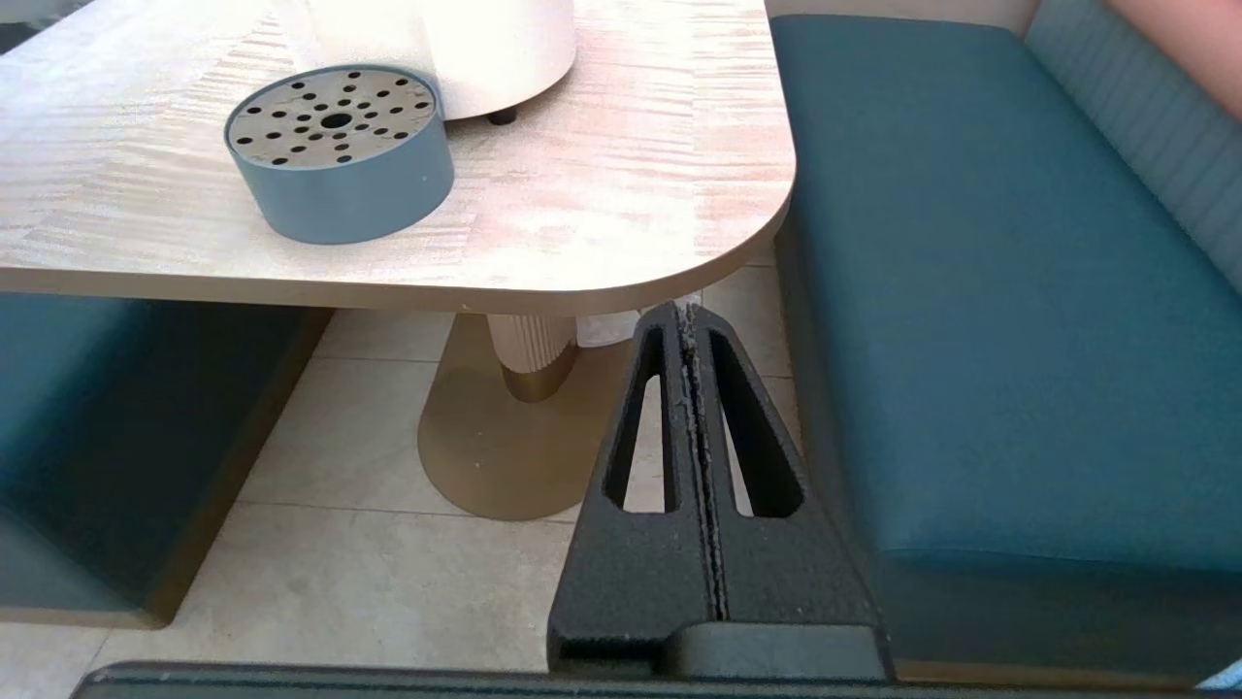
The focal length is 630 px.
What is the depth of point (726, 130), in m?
0.441
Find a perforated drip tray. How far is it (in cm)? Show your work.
Pixel: (338, 115)
Endpoints: (228, 137), (435, 97)
Apparent size = sqrt((435 - 228)^2 + (137 - 97)^2) = 211 px
Physical size: about 11.8 cm
Depth = focal length * physical size / apparent size = 630 * 11.8 / 211 = 35.2 cm
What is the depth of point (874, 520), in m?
0.610
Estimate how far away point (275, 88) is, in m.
0.388
